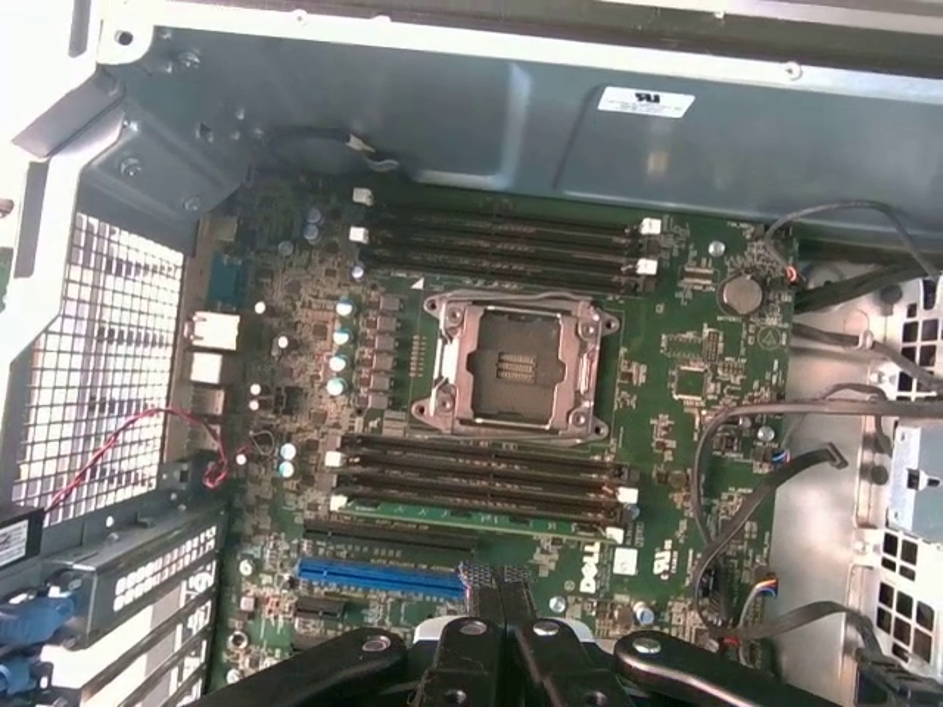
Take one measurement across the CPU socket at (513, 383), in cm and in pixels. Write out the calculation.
True size ≈ 7.4 cm
Edge pixels: (511, 436), (518, 295)
Size in pixels = √((518 − 511)² + (436 − 295)²) = 141 px
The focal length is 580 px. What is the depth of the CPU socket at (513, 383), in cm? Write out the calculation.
Depth = focal length × true size / size in pixels = 580 × 7.4 / 141 = 30.4 cm
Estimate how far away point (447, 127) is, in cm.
24.3
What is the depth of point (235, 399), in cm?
30.8
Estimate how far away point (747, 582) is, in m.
0.30
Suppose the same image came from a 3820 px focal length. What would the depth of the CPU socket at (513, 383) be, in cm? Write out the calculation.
Depth = focal length × true size / size in pixels = 3820 × 7.4 / 141 = 200.5 cm
